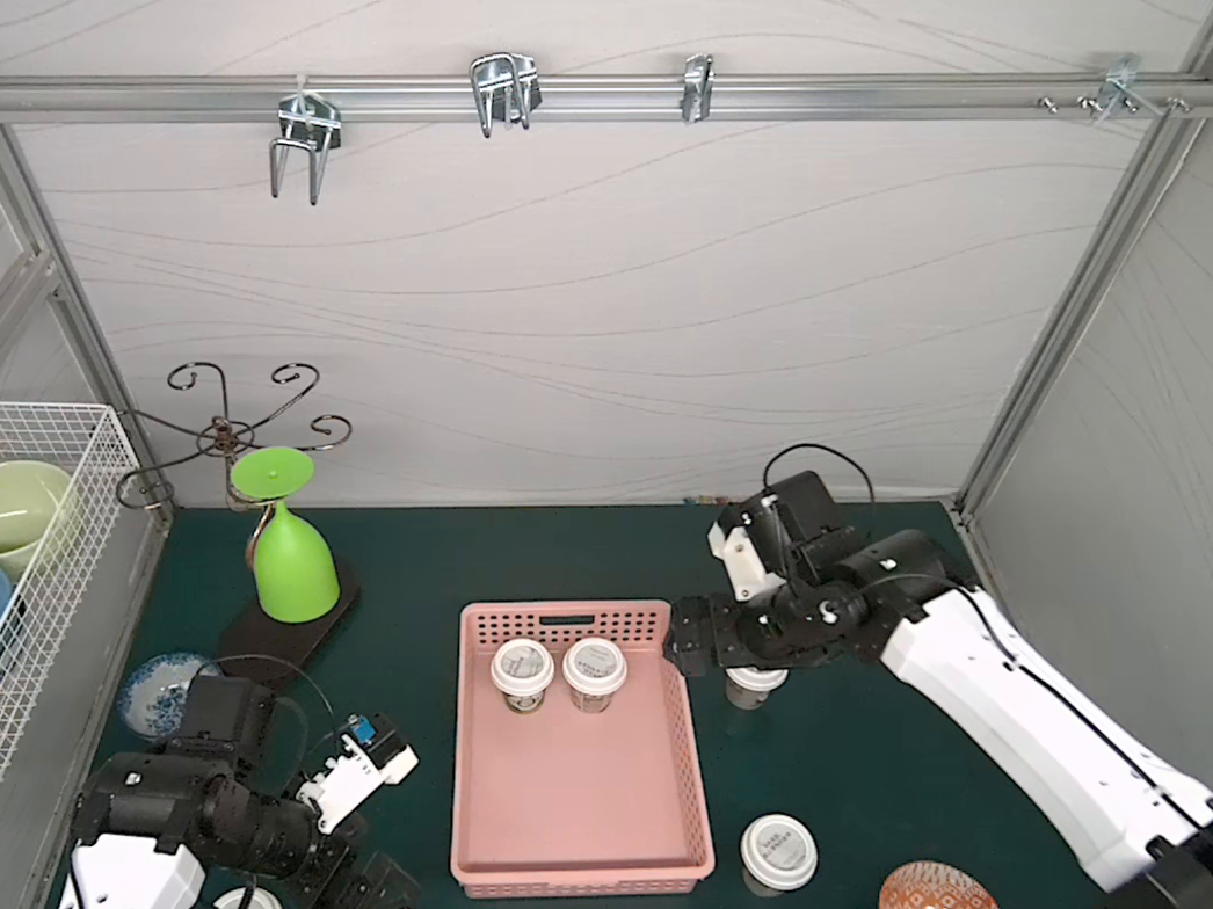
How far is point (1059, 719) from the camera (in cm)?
48.5
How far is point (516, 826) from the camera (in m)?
0.914
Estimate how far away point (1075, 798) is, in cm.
46.5
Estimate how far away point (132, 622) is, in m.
1.158
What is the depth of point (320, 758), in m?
0.645
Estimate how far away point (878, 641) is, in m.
0.545
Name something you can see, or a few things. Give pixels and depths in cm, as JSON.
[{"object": "dark cup holder stand", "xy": [223, 436], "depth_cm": 85.1}, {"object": "green plastic goblet", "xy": [295, 574], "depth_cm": 85.4}]
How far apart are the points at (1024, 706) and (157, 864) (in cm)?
50.8
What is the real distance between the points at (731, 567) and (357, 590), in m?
0.569
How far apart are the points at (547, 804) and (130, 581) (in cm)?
68.1
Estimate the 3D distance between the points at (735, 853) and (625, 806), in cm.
13.9
